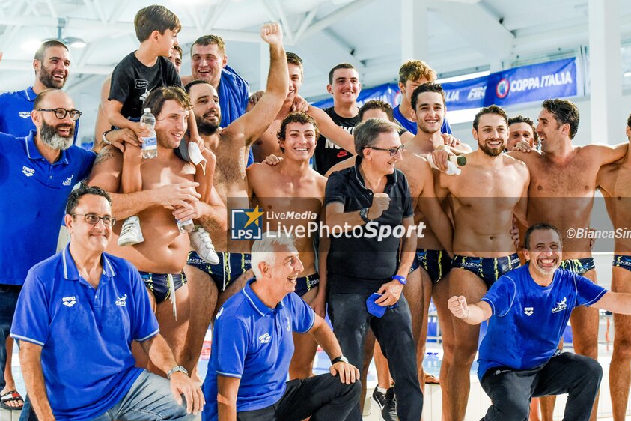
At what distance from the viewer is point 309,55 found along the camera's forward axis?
21.4 metres

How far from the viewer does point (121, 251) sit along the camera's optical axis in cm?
444

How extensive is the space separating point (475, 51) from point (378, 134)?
15.5 meters

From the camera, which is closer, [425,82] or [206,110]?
[206,110]

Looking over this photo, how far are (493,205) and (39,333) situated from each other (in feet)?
10.2

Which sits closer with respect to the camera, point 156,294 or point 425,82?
point 156,294

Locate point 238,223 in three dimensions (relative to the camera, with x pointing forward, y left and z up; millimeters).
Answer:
(4945, 469, -80)

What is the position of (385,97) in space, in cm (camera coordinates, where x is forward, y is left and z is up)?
(1780, -151, 245)

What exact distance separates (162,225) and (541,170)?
280cm

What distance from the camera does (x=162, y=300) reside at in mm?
4488

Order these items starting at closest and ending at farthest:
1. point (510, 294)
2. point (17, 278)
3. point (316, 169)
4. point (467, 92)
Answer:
1. point (17, 278)
2. point (510, 294)
3. point (316, 169)
4. point (467, 92)

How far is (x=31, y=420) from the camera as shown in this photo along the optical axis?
4.23 meters

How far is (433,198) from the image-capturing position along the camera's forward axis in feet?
18.3

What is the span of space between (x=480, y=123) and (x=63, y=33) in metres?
15.2

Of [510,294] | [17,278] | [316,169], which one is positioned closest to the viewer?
[17,278]

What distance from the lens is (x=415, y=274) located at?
17.6ft

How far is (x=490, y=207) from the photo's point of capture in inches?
216

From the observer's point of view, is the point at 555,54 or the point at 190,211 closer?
the point at 190,211

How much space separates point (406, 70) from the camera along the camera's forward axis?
609cm

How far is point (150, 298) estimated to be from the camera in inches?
165

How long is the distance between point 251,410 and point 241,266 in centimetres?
102

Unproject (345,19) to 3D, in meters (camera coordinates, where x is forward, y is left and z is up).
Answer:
(20.40, -0.75, 4.77)

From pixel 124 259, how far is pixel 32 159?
0.78 m
